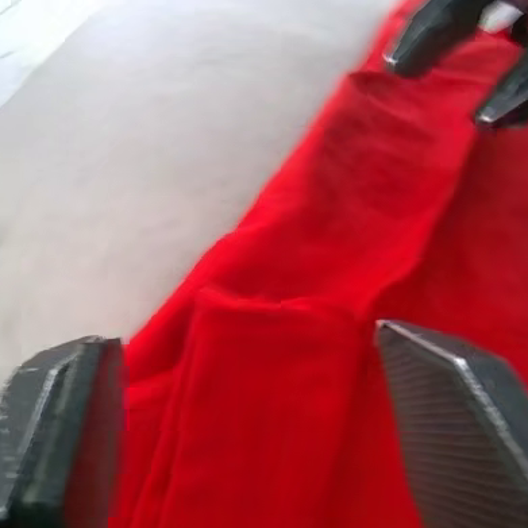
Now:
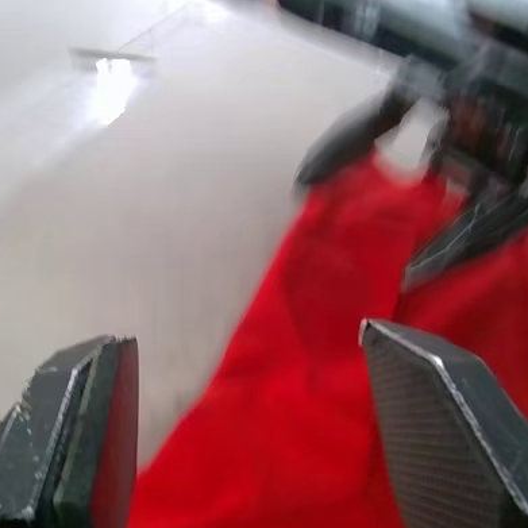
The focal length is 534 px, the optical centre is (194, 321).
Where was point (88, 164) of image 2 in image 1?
[88, 41]
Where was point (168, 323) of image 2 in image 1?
[216, 219]
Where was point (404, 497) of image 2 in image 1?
on the gripper
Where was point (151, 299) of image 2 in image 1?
[192, 192]
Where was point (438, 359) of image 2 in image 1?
on the gripper
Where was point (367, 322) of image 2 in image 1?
on the gripper
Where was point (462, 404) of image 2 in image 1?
on the gripper
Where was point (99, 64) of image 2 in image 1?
out of view
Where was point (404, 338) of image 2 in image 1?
on the gripper
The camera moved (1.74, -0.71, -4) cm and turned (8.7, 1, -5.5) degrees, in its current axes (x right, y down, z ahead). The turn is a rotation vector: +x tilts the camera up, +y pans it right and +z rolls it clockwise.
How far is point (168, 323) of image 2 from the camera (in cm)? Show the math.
Same point in image 1: (216, 219)
Lens distortion: small
Corrected for the turn = (216, 219) rotated by (-8.7, -1, 5.5) degrees = (212, 303)
Shift in x = 212 − 168 = 44 px
Pixels from centre = 212 − 194 = 18 px
Depth = (focal length × move right − pixels from centre × move ahead) / shift = (534 × 1.74 − 18 × (-4)) / 44 = (929.16 − (-72)) / 44 = 1001.16 / 44 = 22.8 cm
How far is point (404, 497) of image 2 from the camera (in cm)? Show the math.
Same point in image 1: it moves with the camera, so can't triangulate
Depth by eye ≈ 8.1 cm
